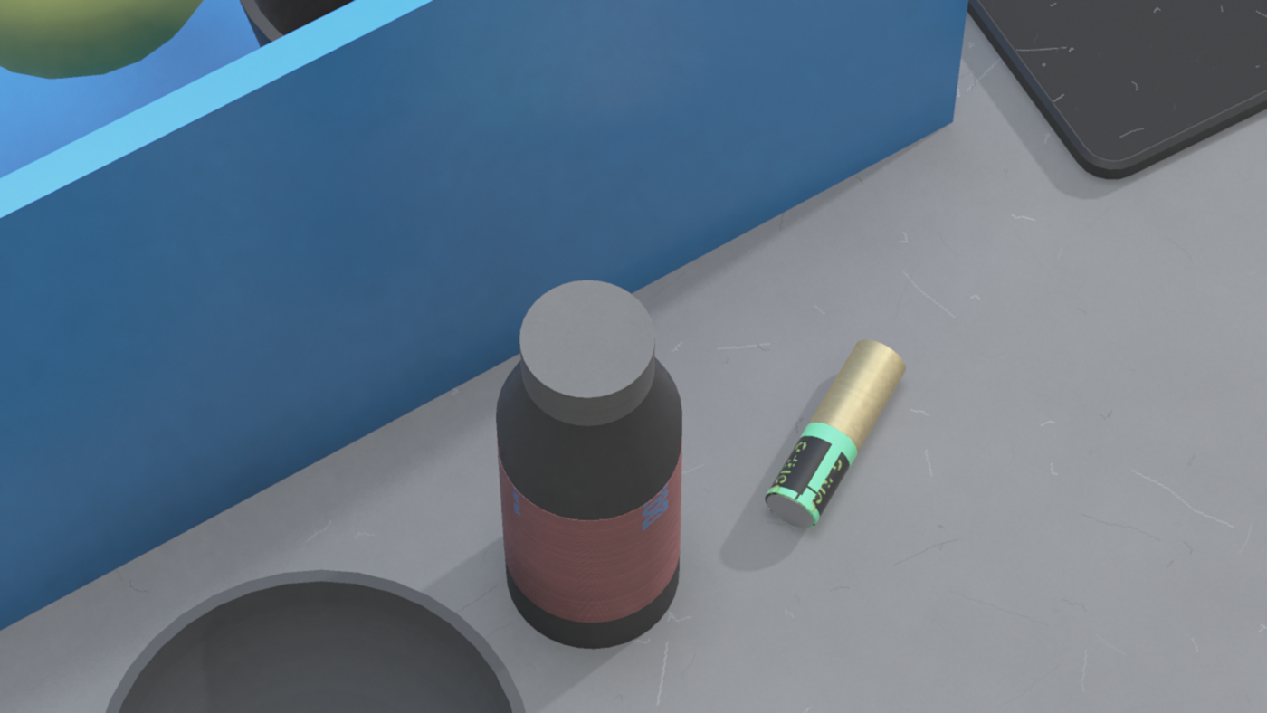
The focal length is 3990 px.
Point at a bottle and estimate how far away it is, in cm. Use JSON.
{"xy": [590, 469], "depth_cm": 89.9}
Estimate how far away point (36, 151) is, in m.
1.042
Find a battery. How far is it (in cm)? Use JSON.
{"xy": [835, 433], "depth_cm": 98.7}
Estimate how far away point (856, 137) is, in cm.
102.5
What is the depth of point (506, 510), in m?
0.939
